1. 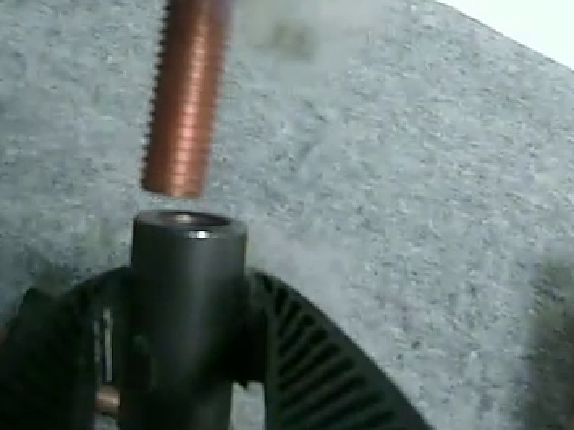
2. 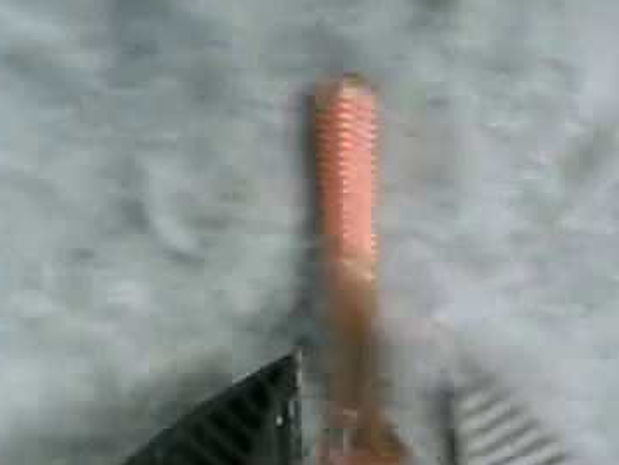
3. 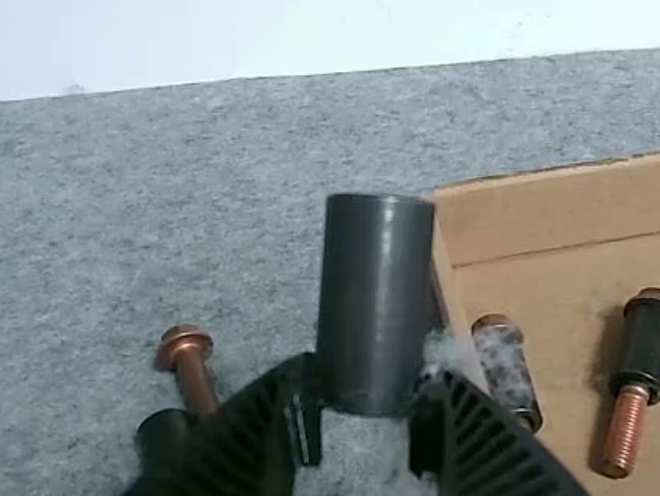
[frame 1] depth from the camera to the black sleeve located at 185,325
117 millimetres
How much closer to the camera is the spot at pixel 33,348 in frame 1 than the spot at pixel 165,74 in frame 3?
354 millimetres
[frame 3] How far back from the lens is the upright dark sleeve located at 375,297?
119 millimetres
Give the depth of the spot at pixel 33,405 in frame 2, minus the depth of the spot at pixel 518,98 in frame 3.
-249 millimetres
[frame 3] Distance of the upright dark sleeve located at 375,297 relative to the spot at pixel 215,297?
190 millimetres
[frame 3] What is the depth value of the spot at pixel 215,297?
301 millimetres
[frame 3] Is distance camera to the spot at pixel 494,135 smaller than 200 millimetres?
no
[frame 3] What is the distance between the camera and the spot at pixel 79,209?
364 millimetres
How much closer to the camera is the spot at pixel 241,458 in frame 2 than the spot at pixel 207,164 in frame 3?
277 millimetres
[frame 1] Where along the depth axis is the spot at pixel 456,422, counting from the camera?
245 millimetres
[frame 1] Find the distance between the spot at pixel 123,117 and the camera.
290 millimetres
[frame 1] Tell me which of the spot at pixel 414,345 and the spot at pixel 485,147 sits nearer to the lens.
the spot at pixel 414,345
